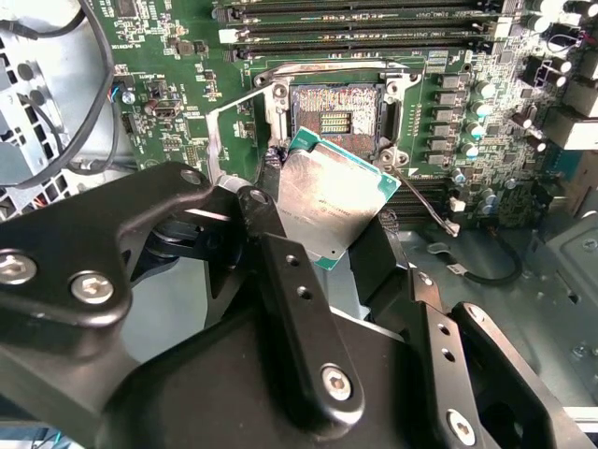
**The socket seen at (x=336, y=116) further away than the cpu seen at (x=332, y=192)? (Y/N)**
Y

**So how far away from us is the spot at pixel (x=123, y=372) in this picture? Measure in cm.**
approximately 6.2 cm

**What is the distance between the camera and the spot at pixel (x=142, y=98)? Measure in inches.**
approximately 9.4 in

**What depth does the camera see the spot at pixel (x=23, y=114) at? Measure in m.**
approximately 0.173 m

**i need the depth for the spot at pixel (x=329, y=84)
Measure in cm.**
approximately 22.9 cm

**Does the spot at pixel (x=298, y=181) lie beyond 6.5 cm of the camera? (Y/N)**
Y

